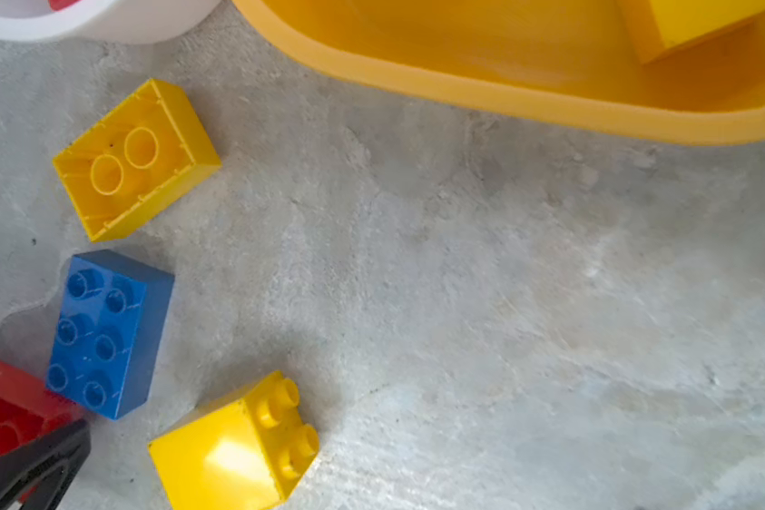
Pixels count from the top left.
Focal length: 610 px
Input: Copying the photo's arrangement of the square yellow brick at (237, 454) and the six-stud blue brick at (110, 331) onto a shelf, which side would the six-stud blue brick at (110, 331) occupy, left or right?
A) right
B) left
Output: B
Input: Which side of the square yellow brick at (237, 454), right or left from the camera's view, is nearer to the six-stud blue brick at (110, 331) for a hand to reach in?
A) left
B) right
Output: A
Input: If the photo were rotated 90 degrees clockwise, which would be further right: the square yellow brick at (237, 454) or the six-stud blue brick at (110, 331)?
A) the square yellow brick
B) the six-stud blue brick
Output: B
